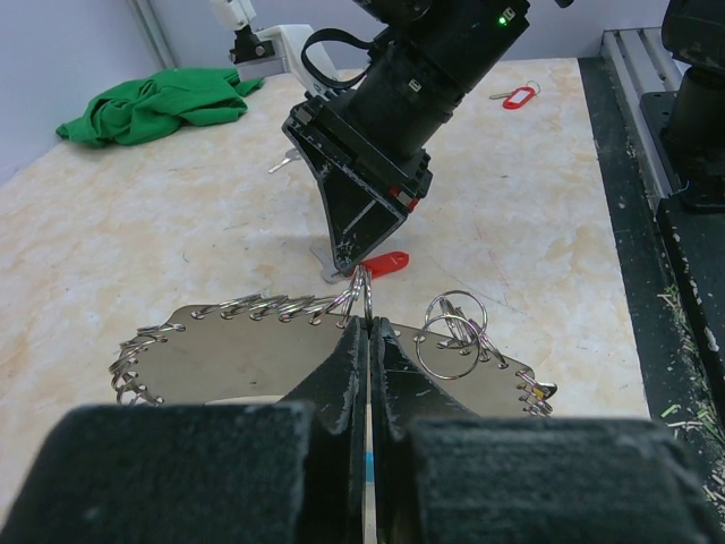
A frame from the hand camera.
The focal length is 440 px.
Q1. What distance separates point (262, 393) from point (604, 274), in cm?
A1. Approximately 26.4 centimeters

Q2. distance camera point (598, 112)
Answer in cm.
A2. Approximately 50.5 centimeters

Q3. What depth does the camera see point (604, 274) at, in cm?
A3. Approximately 31.9 centimeters

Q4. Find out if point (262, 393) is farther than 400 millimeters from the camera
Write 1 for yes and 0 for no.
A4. 0

